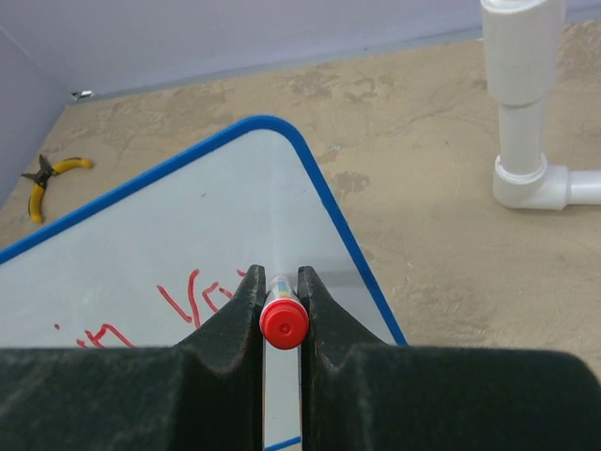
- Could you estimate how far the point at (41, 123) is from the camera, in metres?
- Around 0.71 metres.
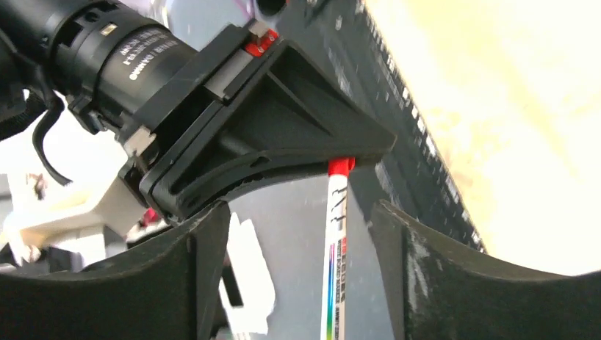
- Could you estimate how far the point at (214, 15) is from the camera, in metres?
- Around 0.60 metres.
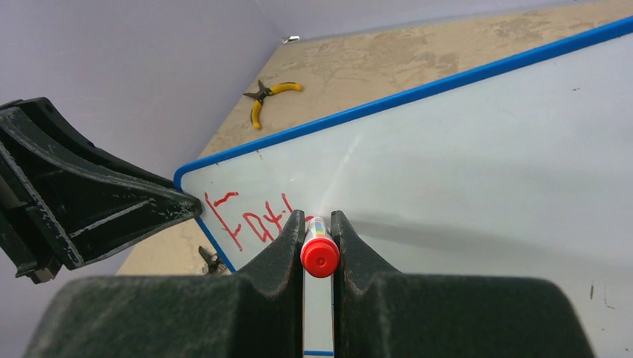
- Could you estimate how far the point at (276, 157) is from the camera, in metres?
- Around 0.20 metres.
